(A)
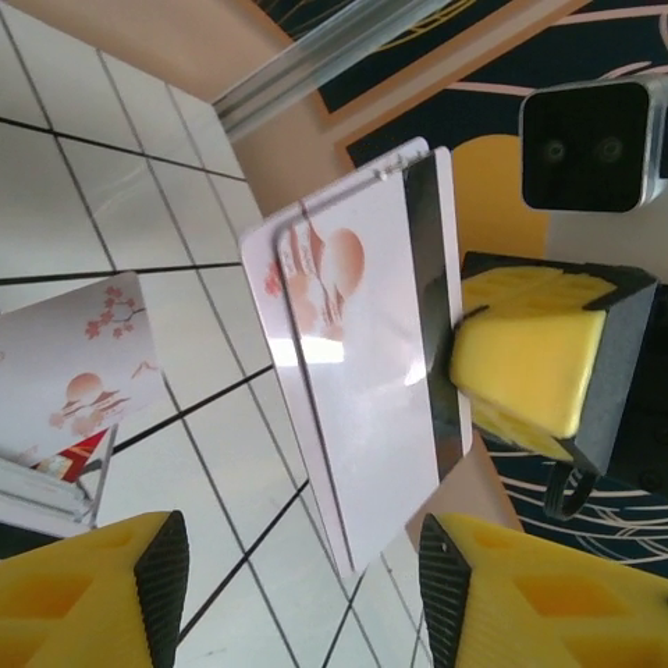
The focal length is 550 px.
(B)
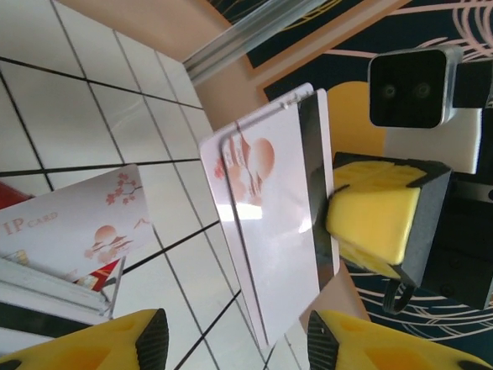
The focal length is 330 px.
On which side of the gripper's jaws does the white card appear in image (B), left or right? left
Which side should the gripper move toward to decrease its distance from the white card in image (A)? left
